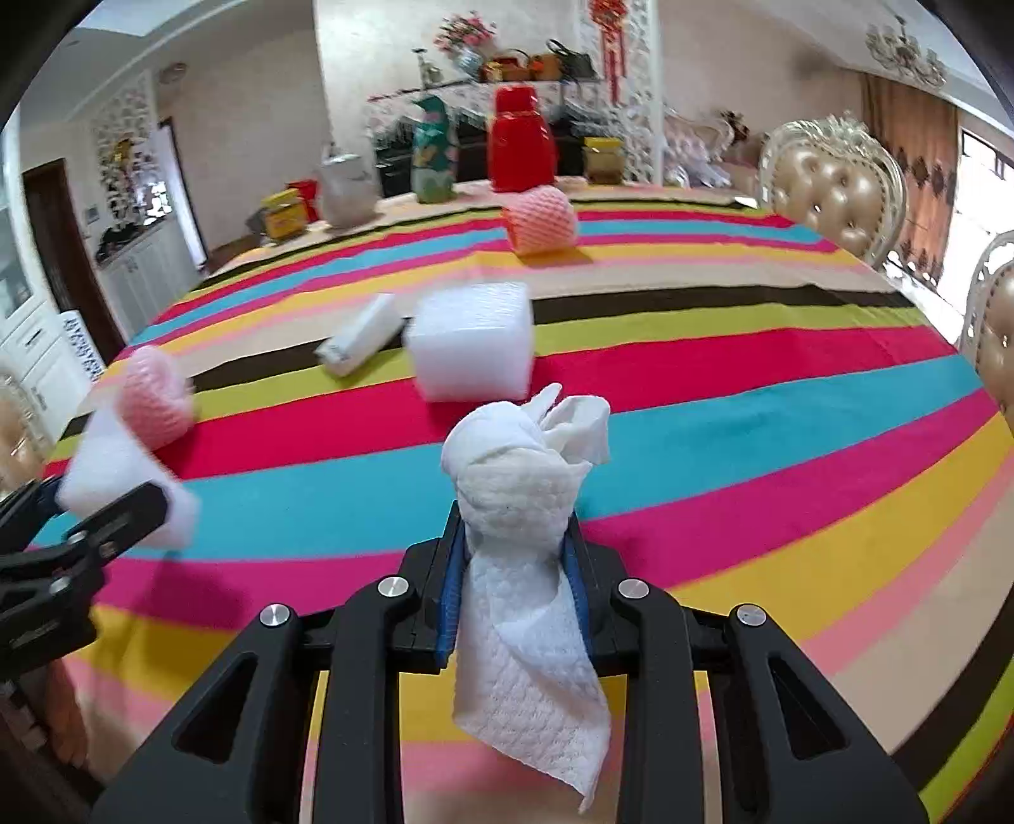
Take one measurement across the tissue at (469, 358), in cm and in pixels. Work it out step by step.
Real span: about 7.2 cm
Edge pixels: (467, 286), (471, 400)
Span in the image = sqrt((471 - 467)^2 + (400 - 286)^2) = 114 px
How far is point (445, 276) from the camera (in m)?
0.391
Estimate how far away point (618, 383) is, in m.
0.242
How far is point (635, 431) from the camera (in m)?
0.210
